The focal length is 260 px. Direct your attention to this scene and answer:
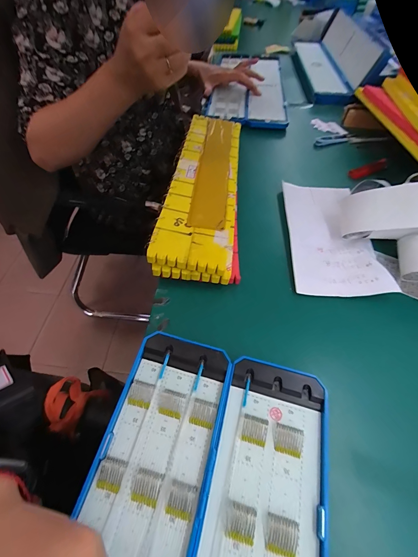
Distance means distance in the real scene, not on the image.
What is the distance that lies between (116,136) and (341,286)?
566 mm

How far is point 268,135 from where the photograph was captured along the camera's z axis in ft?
1.786

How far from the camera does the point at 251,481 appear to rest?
8.33 inches

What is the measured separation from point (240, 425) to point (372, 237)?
293 millimetres

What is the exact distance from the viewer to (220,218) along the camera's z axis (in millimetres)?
325

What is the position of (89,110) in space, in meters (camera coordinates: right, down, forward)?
(-0.193, -0.271, 0.404)

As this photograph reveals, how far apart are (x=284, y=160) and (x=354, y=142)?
142mm

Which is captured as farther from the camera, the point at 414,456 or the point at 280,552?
the point at 414,456

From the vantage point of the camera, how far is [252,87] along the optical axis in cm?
62.9

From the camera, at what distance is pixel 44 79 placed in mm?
413

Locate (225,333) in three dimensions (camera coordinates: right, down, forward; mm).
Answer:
(19, 63, 309)

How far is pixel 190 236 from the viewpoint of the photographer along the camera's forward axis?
309 millimetres

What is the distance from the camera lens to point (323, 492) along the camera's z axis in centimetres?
20.8

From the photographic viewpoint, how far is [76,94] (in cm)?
38.8

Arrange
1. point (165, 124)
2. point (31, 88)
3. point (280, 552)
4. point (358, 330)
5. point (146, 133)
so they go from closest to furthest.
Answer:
1. point (280, 552)
2. point (358, 330)
3. point (31, 88)
4. point (146, 133)
5. point (165, 124)

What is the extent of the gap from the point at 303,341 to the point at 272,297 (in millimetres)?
59

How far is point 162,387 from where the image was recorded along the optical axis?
0.243m

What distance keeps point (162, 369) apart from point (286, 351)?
13.9 centimetres

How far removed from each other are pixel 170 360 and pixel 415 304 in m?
0.280

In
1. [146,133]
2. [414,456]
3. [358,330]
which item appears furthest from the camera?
[146,133]

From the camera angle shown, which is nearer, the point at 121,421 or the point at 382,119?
the point at 121,421

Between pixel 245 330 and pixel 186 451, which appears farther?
pixel 245 330

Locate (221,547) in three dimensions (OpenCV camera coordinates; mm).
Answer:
(9, 188, 191)
